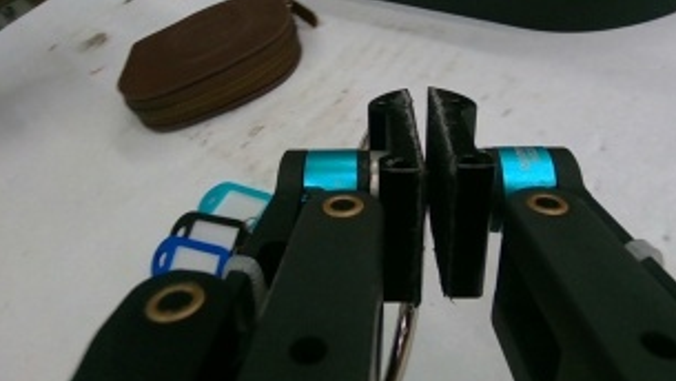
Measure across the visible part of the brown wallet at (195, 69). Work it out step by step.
Physical size ≈ 12.1 cm
Edges: (128, 102), (311, 13)
Apparent size = sqrt((311 - 128)^2 + (102 - 13)^2) = 203 px
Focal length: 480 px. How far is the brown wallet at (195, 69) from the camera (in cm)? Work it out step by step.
Distance from the camera = focal length * physical size / apparent size = 480 * 12.1 / 203 = 28.6 cm
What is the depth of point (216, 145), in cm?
25.5
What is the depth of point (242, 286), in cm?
6.6
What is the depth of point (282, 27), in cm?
26.6
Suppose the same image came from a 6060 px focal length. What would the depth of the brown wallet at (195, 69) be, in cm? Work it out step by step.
Distance from the camera = focal length * physical size / apparent size = 6060 * 12.1 / 203 = 361.2 cm
